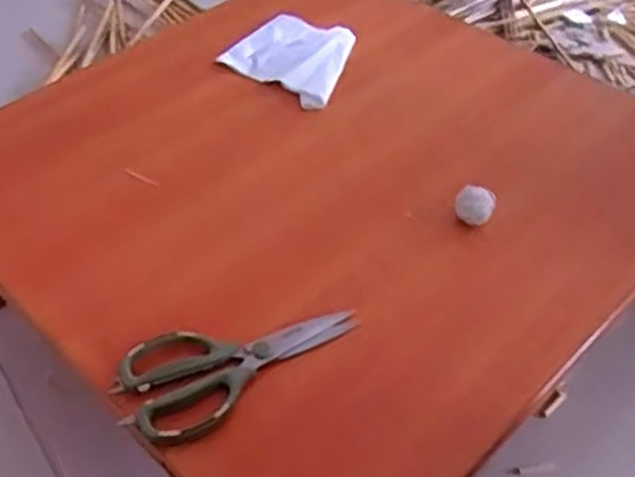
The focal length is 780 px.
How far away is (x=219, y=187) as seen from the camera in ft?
2.692

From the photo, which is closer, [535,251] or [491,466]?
[535,251]

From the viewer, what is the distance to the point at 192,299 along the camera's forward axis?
2.340 feet

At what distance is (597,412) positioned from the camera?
0.918 metres

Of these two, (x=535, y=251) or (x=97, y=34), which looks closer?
(x=535, y=251)

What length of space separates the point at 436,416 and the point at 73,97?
1.921 feet

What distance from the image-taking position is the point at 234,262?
74.4 cm

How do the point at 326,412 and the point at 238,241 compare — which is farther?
the point at 238,241

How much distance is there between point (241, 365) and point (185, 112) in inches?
14.60

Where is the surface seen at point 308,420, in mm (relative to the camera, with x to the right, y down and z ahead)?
(-7, 145, 617)

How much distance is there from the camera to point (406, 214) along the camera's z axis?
0.777m

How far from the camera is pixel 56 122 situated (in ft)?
2.942

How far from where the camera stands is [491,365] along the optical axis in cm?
65.0

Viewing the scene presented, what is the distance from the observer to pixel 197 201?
0.804m

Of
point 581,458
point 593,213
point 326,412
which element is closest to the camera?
point 326,412

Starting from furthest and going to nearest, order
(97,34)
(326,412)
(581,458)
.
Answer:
(97,34), (581,458), (326,412)

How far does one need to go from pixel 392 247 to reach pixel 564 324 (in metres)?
0.173

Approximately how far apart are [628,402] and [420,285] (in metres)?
0.380

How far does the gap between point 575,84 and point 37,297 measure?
0.656 meters

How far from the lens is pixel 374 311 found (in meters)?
0.695

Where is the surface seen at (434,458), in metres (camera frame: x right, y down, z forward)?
(0.090, 0.168, 0.593)

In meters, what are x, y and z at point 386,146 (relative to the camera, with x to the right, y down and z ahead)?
(0.076, -0.100, 0.852)

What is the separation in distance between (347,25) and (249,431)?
59.9 centimetres
